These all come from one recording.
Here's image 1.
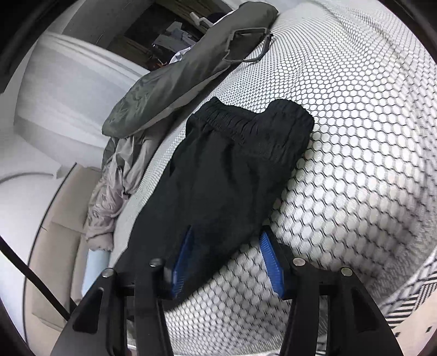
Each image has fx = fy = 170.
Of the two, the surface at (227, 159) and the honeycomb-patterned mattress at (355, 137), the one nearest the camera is the honeycomb-patterned mattress at (355, 137).
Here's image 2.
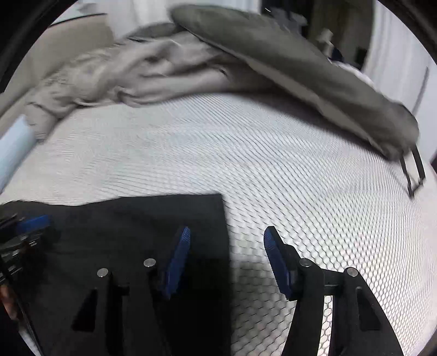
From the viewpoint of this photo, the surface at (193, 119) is 34.5 cm away.
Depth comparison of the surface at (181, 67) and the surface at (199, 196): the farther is the surface at (181, 67).
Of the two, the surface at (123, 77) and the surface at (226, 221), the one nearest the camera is the surface at (226, 221).
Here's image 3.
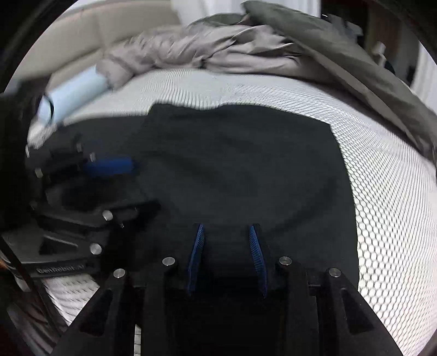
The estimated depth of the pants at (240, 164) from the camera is 15.5 cm.
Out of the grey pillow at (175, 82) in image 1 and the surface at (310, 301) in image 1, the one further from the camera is the grey pillow at (175, 82) in image 1.
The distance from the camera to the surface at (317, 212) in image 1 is 11.4 cm.
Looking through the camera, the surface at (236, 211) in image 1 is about 14.7 cm away.
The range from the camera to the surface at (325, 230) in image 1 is 10.4 cm.
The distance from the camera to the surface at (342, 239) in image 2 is 17.3 cm.
